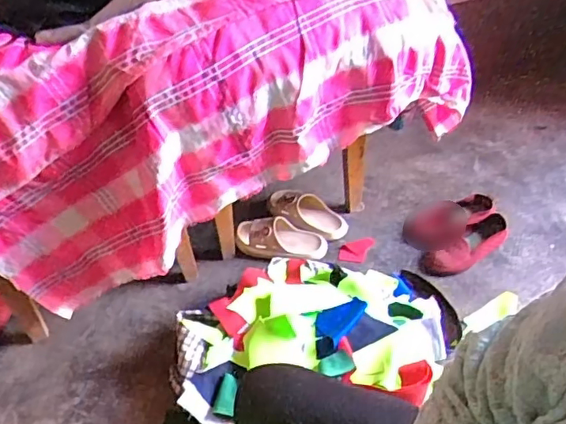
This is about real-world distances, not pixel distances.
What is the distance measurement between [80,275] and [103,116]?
0.352m

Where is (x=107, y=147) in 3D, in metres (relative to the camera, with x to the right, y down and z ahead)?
(-0.299, -0.110, 0.932)

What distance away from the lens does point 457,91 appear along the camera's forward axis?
112.1cm

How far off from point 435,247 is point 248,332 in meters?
0.498

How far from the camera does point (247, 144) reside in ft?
3.172

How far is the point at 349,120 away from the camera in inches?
39.74

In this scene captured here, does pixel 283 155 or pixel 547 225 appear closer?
pixel 283 155

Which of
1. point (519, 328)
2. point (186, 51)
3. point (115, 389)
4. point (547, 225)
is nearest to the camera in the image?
point (519, 328)

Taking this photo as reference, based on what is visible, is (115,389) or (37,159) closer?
(37,159)

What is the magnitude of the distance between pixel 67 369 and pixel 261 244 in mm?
489

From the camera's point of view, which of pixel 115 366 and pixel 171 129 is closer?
pixel 171 129

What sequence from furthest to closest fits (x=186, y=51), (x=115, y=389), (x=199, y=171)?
(x=115, y=389) → (x=199, y=171) → (x=186, y=51)

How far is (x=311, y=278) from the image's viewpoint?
114.8cm

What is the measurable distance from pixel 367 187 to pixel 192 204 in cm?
56.1

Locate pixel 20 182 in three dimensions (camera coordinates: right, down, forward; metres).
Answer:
(-0.445, -0.050, 0.927)

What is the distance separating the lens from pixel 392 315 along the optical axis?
1052mm

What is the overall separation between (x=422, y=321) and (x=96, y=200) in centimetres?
64.3

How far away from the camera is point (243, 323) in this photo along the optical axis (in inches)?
41.99

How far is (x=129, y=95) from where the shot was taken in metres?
0.882

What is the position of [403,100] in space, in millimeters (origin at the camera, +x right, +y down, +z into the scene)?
(225, -208, 1025)

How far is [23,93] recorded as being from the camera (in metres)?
0.853

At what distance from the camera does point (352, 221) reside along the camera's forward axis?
135.4 cm

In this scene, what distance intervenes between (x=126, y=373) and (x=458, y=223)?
812 millimetres
